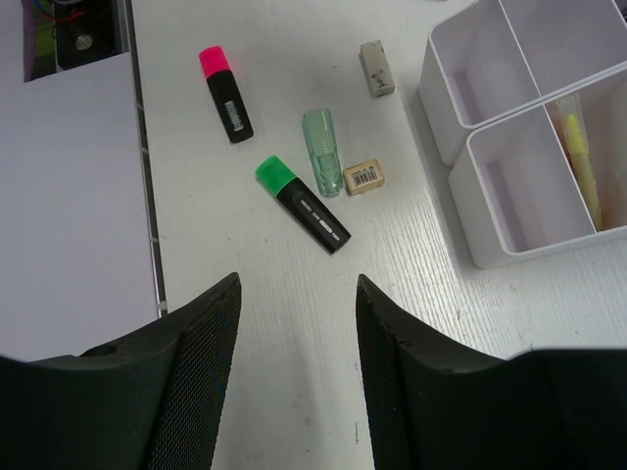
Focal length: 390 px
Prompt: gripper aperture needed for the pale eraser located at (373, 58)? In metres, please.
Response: Close to 0.023 m.

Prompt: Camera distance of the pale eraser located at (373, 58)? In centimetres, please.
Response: The depth is 36.6 cm.

